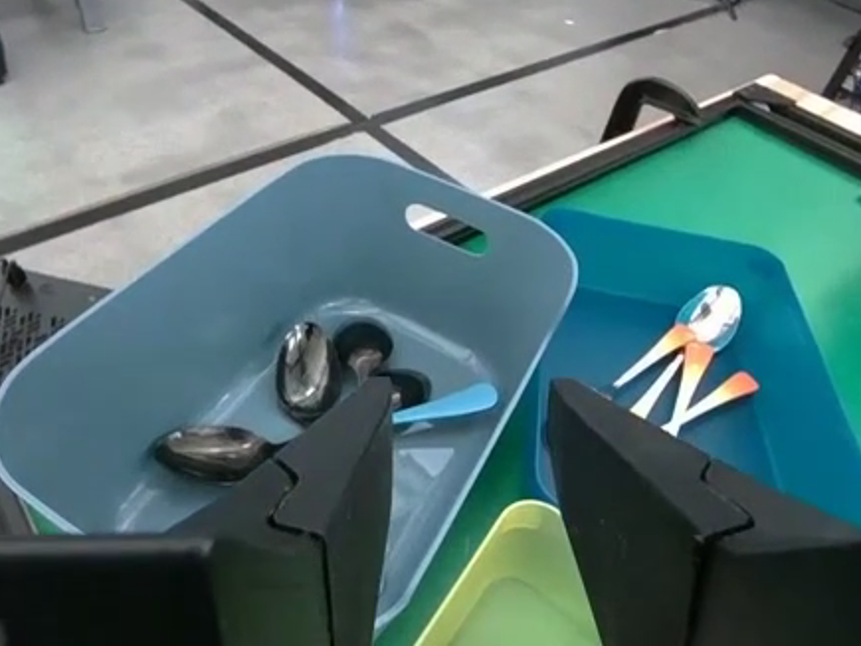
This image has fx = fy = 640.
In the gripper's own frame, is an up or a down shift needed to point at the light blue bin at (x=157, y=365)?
down
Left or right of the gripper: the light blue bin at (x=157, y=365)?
left
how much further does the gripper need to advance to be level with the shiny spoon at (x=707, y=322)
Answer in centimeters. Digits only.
33.9
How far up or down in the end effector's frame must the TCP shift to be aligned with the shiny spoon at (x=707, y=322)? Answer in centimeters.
down 12.3
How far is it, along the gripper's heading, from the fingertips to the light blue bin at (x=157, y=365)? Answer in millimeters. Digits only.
203
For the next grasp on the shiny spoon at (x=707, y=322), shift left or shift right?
right
